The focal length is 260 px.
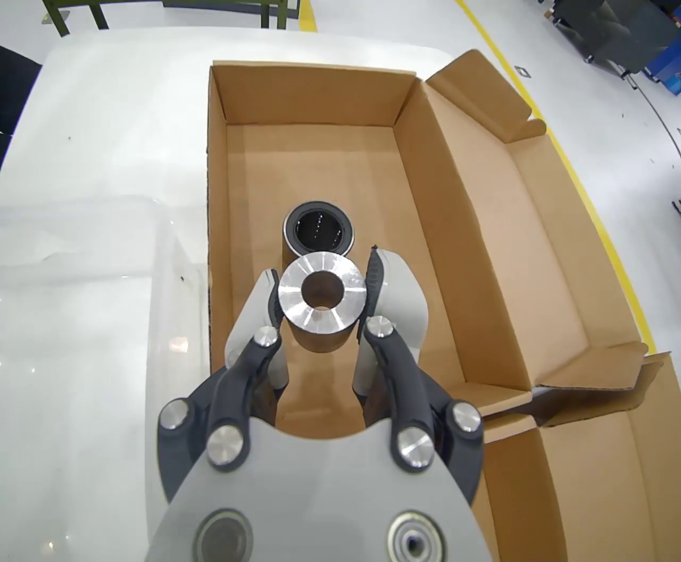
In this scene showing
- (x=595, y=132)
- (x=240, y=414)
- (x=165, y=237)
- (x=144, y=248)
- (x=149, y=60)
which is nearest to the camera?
(x=240, y=414)

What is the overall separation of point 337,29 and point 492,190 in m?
1.72

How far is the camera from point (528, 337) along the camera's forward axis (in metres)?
0.18

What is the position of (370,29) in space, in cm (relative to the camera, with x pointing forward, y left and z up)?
(143.7, -21.6, 143.6)

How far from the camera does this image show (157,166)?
25.2 cm

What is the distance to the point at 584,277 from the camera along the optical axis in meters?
0.30

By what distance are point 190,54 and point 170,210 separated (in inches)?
9.15

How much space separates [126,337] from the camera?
0.20 meters

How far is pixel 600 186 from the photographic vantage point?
1375mm

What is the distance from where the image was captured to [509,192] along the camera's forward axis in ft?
0.97

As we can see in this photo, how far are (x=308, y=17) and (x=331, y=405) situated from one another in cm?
196.2

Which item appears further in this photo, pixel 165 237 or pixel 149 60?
pixel 149 60

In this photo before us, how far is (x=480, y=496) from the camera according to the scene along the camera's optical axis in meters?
0.20

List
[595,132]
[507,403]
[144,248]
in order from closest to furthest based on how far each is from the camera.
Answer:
[507,403]
[144,248]
[595,132]

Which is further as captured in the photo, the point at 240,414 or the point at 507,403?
the point at 507,403

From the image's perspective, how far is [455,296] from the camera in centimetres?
23.6

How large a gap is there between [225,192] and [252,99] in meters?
0.11

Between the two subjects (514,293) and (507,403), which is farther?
(514,293)

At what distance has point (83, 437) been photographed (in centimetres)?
17.3

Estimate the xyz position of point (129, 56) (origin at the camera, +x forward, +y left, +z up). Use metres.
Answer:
(0.294, 0.258, 0.270)

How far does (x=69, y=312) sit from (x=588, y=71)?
343.1cm

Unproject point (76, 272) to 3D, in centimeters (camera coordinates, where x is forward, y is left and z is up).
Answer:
(20.1, 21.4, -0.2)
